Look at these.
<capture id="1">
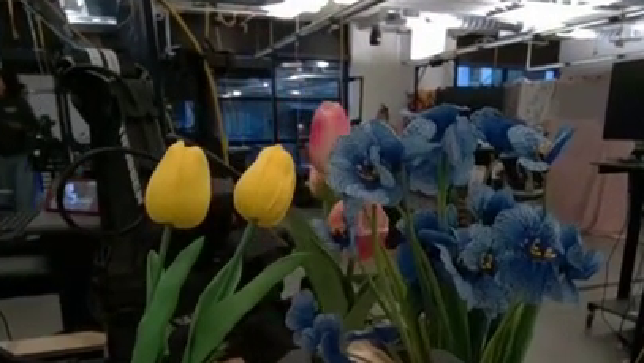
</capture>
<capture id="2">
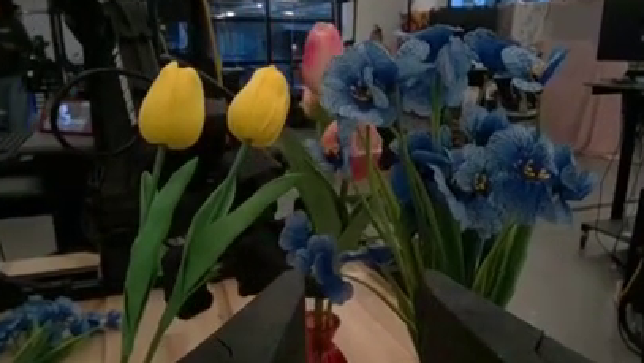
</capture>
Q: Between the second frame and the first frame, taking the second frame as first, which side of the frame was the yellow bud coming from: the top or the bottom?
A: The top
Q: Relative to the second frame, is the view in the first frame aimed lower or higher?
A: Higher
